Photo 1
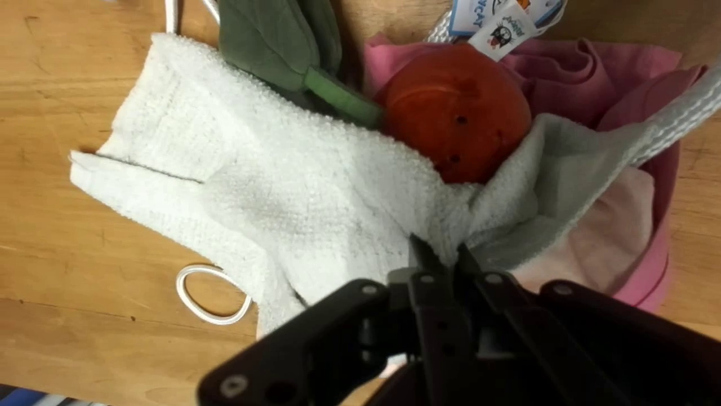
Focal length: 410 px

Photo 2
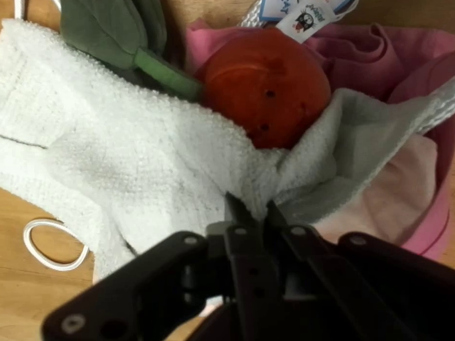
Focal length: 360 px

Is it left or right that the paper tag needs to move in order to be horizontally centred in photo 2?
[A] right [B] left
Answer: [B] left
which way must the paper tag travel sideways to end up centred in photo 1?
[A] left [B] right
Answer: [A] left
